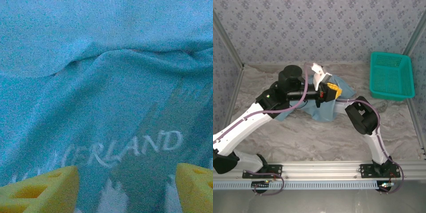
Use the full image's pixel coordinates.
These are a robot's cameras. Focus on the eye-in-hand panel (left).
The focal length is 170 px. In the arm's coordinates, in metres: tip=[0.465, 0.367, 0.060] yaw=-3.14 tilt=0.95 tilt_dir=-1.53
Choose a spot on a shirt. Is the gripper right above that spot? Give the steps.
Shirt: at (115, 88)
Going straight down, the gripper lands at: (129, 179)
Offset right in the picture ≈ -0.011 m
Offset up in the picture ≈ 0.076 m
Picture right, in the arm's axes = (cos(yaw), sin(yaw)) = (cos(-3.14), sin(-3.14)) = (-1.000, -0.002)
Picture up, in the arm's axes = (-sin(yaw), cos(yaw)) = (0.002, -1.000)
Move = offset right * picture right + offset up * picture up = -0.011 * (-1.000, -0.002) + 0.076 * (0.002, -1.000) = (0.011, -0.076) m
Target = tip + move = (0.465, 0.367) + (0.011, -0.076) = (0.476, 0.291) m
Distance to move = sqrt(0.011^2 + (-0.076)^2) = 0.077 m
Lined up (within 0.02 m)? 0.077 >= 0.02, so no
